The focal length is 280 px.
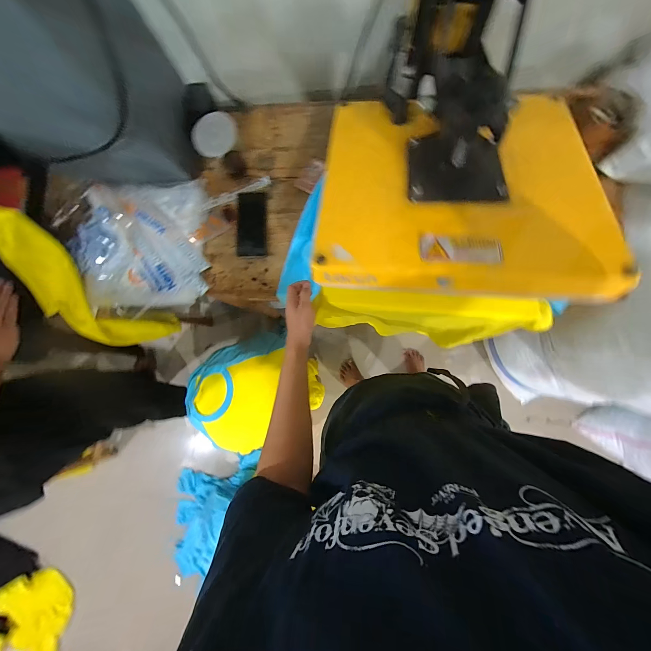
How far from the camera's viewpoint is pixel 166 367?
1565mm

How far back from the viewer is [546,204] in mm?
367

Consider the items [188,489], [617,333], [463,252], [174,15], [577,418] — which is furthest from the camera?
[188,489]

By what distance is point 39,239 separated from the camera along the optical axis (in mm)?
683

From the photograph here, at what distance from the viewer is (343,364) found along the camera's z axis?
56.06 inches

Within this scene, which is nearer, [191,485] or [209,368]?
[209,368]

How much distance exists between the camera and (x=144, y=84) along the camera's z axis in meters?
0.561

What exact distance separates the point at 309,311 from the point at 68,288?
2.265ft

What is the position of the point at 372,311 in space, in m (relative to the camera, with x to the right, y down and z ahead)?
(0.095, -0.028, 0.564)

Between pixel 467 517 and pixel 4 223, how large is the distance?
994mm

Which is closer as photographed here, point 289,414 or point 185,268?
point 289,414

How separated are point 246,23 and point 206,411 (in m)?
1.019

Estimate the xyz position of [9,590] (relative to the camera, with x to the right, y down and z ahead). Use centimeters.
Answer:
(-176.5, 147.7, 156.6)

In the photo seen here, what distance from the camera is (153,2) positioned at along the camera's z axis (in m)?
0.508

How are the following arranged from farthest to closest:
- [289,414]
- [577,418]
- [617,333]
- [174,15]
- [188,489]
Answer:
[188,489] → [577,418] → [617,333] → [174,15] → [289,414]

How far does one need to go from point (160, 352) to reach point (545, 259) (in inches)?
65.55

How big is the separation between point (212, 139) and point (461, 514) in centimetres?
74.4

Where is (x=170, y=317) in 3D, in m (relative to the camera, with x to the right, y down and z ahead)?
(-0.546, -0.028, 0.990)

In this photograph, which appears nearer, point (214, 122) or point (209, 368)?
point (214, 122)

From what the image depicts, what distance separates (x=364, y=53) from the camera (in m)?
0.590

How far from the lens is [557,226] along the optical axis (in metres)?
0.345

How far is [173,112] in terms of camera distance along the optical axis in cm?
64.7

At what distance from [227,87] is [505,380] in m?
1.475
